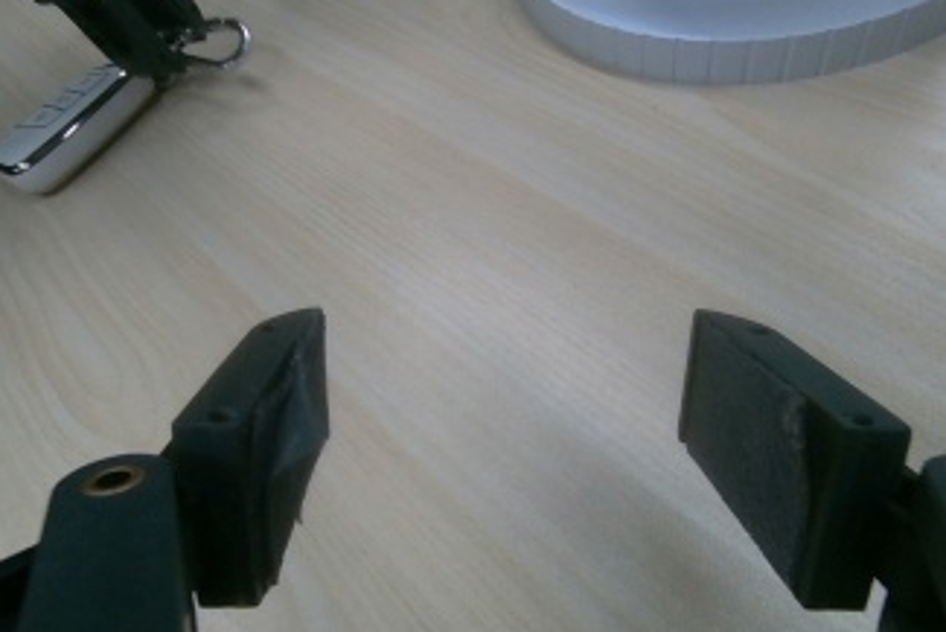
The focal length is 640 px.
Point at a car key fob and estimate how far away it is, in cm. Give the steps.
Pixel: (42, 152)
Endpoints: (9, 180), (131, 76)
Size in the image = sqrt((131 - 9)^2 + (180 - 76)^2) = 160 px
True size: about 6.0 cm
Distance from the camera = focal length * true size / size in the image = 640 * 6.0 / 160 = 24.0 cm
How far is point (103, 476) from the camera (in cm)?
6.7
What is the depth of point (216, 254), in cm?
20.7
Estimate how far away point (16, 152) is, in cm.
23.7
